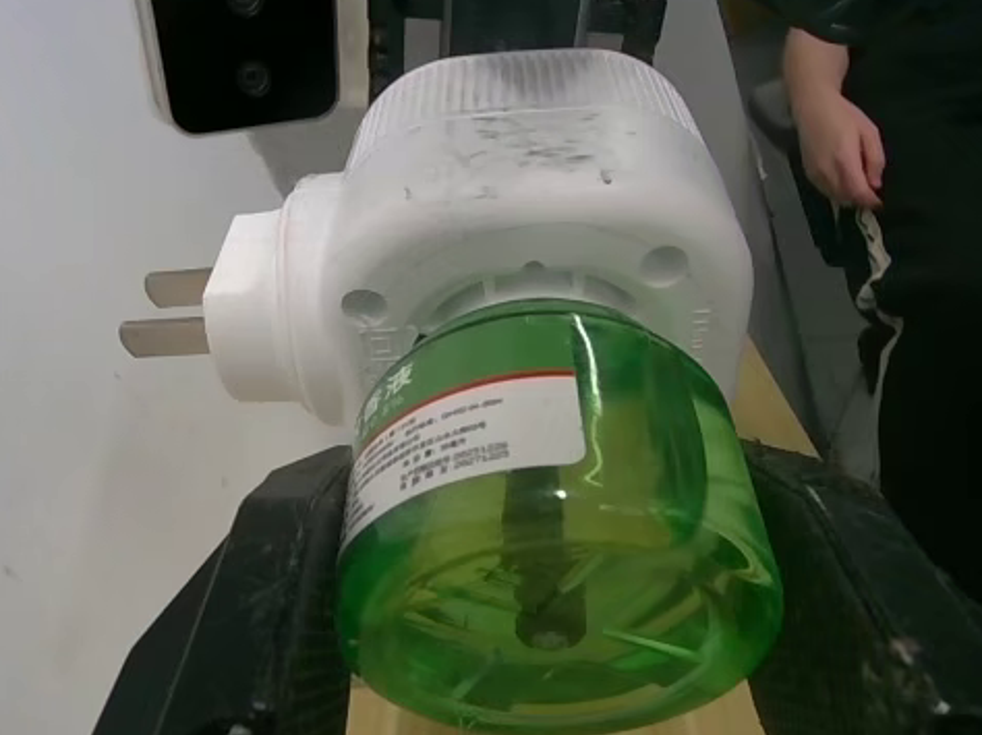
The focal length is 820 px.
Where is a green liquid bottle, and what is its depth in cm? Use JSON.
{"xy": [560, 574], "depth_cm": 6.8}
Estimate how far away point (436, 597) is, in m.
0.071
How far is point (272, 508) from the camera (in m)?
0.076
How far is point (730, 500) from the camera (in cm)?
7.0
